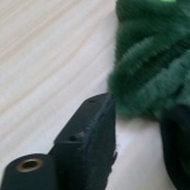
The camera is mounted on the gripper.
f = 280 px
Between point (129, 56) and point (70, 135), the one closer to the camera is point (70, 135).
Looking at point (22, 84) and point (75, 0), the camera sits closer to point (22, 84).
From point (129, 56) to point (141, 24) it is 2.8 centimeters.
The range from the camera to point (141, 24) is 18.6 centimeters.
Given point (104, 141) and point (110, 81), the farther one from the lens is point (110, 81).
